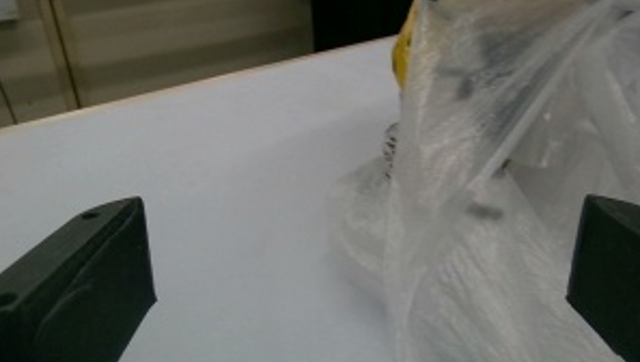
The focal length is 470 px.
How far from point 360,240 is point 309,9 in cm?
209.7

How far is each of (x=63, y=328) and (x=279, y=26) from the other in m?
2.164

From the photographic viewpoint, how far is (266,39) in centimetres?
207.4

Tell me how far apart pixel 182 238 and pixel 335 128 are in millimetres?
187

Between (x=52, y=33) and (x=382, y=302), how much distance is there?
4.986 feet

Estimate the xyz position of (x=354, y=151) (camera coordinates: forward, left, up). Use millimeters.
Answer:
(389, -28, 24)

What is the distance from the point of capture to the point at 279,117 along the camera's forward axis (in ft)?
1.464

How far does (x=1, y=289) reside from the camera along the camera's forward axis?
59 millimetres

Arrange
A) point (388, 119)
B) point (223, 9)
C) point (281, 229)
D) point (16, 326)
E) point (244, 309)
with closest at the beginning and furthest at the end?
1. point (16, 326)
2. point (244, 309)
3. point (281, 229)
4. point (388, 119)
5. point (223, 9)

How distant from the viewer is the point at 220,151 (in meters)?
0.389

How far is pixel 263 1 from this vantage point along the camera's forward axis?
6.521ft

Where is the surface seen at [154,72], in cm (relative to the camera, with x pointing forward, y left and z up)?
(172.6, 61.4, 40.2)

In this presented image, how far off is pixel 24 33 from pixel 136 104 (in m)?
1.160

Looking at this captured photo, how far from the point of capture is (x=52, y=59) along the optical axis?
1.435 m

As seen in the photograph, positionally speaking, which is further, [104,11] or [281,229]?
[104,11]

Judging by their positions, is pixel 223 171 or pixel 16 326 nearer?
pixel 16 326

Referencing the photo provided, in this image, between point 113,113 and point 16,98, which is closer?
point 113,113

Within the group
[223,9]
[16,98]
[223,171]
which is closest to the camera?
[223,171]

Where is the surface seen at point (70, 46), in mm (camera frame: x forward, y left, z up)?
(1467, 790, 426)

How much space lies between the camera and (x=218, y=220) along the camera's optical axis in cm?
31.0

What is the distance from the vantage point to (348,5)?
56.44 inches

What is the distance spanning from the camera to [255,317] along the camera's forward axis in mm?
241

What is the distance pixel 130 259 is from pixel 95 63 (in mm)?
1681
